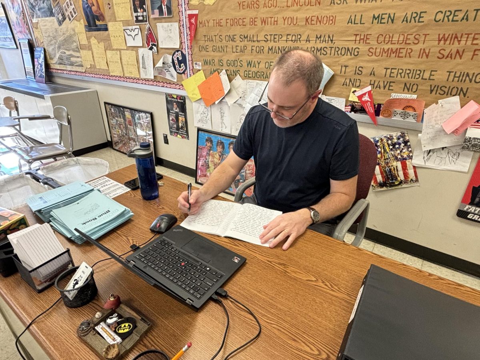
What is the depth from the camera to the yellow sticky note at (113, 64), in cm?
293.0
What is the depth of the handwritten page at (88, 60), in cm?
327.3
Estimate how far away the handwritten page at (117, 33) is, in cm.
274.4
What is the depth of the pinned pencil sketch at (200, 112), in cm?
247.3
